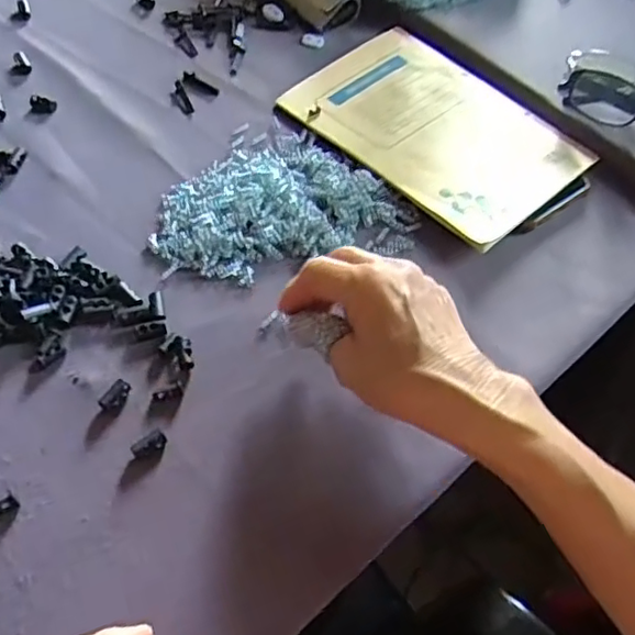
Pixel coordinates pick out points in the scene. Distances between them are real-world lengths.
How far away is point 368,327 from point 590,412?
0.541 m

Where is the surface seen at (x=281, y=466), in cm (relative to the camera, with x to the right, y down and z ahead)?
(-1.9, 7.9, 35.5)

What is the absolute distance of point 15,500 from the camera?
331 mm

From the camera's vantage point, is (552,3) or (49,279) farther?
(552,3)

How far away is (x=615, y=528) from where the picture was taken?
0.945 feet

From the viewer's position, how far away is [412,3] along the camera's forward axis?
58.7cm

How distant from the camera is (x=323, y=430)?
363 mm

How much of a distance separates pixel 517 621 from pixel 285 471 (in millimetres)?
148

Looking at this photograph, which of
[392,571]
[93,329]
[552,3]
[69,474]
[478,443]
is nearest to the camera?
[478,443]

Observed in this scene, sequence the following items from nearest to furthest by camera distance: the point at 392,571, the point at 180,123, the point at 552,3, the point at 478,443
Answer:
the point at 478,443, the point at 180,123, the point at 552,3, the point at 392,571

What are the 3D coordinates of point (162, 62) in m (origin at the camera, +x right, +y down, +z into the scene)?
(-0.128, -0.211, 0.549)

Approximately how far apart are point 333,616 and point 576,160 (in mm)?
381

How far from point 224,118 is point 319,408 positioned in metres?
0.261

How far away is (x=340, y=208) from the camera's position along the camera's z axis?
457 millimetres

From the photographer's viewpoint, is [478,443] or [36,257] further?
[36,257]

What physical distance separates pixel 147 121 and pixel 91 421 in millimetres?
252

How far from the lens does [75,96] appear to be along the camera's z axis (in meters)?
0.517

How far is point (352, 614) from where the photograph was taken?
47.8 centimetres

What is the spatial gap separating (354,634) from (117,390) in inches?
10.03

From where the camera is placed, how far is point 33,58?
53.8cm

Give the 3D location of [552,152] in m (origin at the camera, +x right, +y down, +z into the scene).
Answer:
(0.180, -0.127, 0.510)

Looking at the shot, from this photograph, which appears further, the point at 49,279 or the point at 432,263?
the point at 432,263

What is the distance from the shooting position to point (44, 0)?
585 millimetres
